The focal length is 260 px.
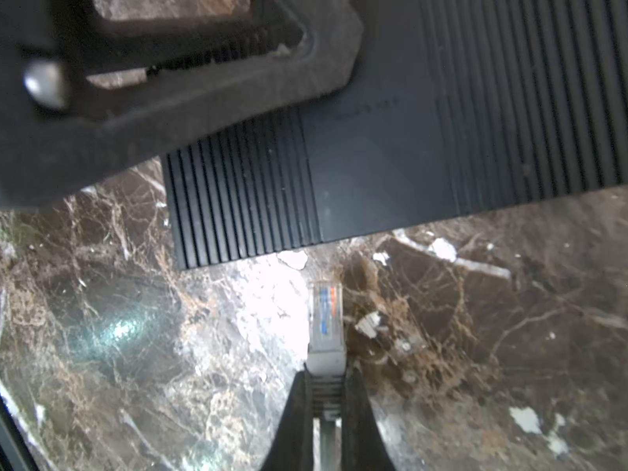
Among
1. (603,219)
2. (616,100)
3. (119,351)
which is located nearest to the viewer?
(616,100)

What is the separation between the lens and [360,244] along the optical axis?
103 mm

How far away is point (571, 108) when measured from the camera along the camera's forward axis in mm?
63

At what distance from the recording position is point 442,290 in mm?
97

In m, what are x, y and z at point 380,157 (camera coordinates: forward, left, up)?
(0.076, -0.020, 0.021)

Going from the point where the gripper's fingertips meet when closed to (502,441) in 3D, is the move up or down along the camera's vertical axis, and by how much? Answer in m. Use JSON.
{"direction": "down", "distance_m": 0.021}

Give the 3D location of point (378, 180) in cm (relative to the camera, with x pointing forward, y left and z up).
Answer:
(7.6, -1.9, 1.5)

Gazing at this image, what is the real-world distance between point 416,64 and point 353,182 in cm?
3.5

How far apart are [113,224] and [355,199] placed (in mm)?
122

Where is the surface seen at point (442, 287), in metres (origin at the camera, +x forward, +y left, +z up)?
(0.097, -0.048, -0.018)

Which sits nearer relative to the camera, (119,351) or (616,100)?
(616,100)

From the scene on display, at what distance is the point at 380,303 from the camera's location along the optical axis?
0.10 metres

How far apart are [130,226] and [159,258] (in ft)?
0.07

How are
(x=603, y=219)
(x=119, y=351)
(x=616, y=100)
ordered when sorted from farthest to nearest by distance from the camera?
1. (x=119, y=351)
2. (x=603, y=219)
3. (x=616, y=100)

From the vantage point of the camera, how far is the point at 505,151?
67mm

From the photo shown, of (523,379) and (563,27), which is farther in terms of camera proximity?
(523,379)

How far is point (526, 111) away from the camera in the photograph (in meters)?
0.07

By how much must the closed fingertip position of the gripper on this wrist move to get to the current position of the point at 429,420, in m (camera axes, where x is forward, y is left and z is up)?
(0.005, -0.040, -0.017)

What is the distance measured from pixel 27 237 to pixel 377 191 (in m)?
0.18

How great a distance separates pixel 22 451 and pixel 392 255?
8.62 inches

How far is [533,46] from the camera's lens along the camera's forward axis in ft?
0.21

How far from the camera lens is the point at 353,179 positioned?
7.8cm

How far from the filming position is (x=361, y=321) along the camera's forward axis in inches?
4.12

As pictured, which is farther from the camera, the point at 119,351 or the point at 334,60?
the point at 119,351

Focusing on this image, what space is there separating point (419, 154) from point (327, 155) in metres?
0.03

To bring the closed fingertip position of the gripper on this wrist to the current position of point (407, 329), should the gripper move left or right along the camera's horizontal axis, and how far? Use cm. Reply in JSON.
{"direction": "right", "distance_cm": 3.2}

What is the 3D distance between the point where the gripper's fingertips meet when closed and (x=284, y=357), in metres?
0.03
